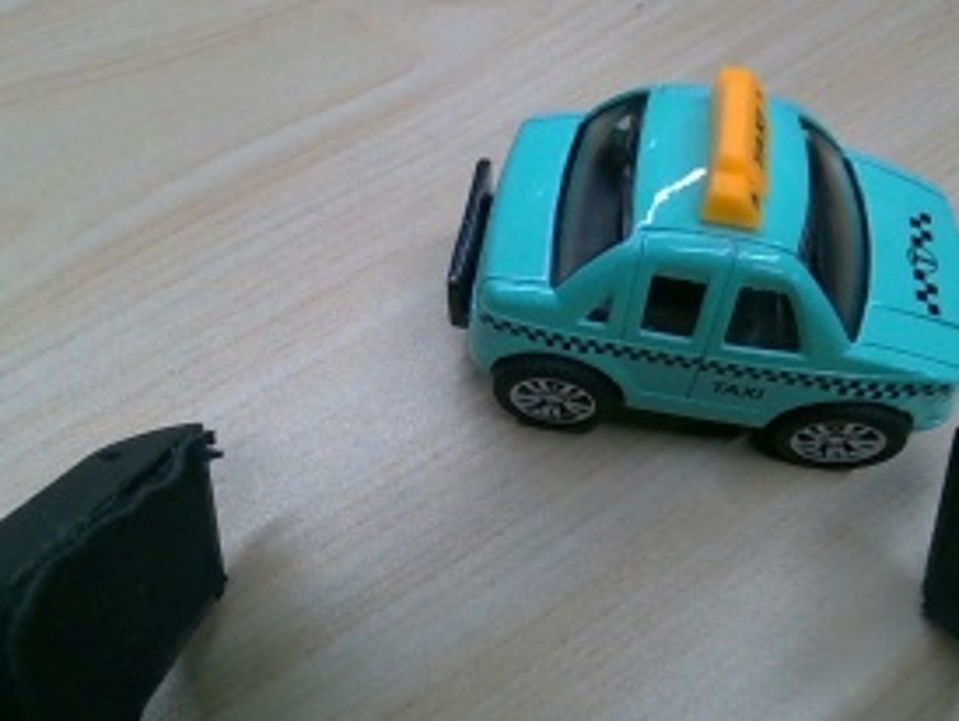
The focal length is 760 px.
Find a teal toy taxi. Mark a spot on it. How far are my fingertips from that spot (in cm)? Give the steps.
Where the fingertips would meet: pixel (569, 470), depth ≈ 11.4 cm
Teal toy taxi: pixel (712, 271), depth ≈ 8.6 cm
Ahead = object depth − fingertip depth = 8.6 − 11.4 = -2.8 cm
Right of the fingertips ≈ 1.4 cm
Down from the fingertips ≈ -2.4 cm
Distance = √(ahead² + right² + down²) = √((-2.8)² + 1.4² + (-2.4)²) = 3.9 cm
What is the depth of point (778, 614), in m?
0.097
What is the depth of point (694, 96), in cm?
9.5
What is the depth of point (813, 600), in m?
0.098
